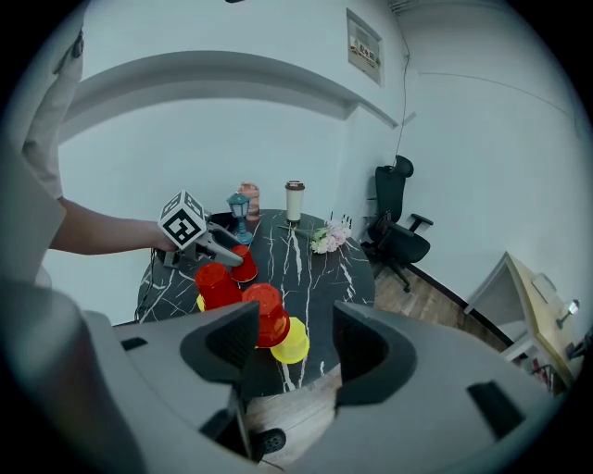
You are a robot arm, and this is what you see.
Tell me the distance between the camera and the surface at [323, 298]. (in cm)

32.8 centimetres

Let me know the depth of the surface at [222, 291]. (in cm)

17.9 centimetres

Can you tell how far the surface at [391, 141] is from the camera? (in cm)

107.4 centimetres

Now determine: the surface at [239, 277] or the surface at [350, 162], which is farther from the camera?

The surface at [350, 162]

